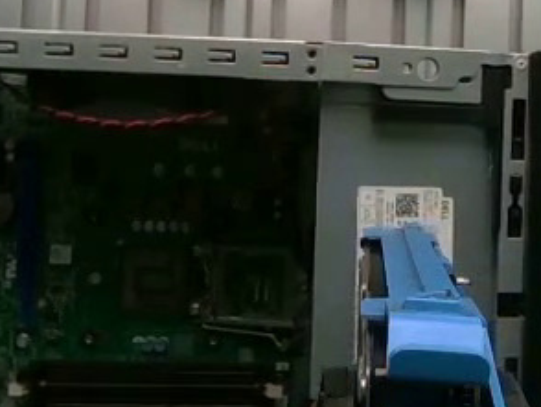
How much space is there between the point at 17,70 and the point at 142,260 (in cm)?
18.0

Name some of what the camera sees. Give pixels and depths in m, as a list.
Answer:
- disk (429, 339): 0.117 m

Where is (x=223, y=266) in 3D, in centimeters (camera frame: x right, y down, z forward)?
(-2.7, 3.7, 46.2)

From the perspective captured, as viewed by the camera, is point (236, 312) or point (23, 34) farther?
point (236, 312)

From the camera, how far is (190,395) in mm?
470

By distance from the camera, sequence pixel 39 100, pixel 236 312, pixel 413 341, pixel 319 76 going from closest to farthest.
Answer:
pixel 413 341 → pixel 319 76 → pixel 39 100 → pixel 236 312

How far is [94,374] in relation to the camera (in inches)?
18.64

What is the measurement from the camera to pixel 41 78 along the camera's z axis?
0.321 meters

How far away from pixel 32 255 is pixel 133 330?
76 millimetres

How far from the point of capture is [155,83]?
0.317 metres

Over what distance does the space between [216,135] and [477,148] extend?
0.191m

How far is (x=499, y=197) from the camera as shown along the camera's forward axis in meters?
0.308

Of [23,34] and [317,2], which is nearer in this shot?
[23,34]

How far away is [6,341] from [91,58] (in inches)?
9.36

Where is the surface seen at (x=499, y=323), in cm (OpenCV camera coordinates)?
(9.9, 5.2, 31.2)

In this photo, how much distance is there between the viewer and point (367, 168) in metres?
0.318

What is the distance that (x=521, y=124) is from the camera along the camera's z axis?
30.4 centimetres

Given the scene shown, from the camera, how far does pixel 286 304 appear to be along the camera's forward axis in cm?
45.4
